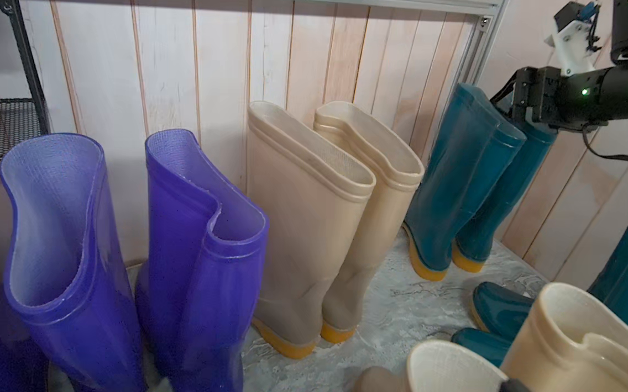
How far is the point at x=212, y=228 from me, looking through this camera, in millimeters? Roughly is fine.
246 mm
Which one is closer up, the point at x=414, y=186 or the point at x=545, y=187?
the point at x=414, y=186
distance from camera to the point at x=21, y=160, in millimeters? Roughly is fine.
276 mm
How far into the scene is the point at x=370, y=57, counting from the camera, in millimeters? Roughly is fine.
622 mm
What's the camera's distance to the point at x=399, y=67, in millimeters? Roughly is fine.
666 mm
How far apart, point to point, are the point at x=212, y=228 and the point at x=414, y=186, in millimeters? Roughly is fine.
193 mm
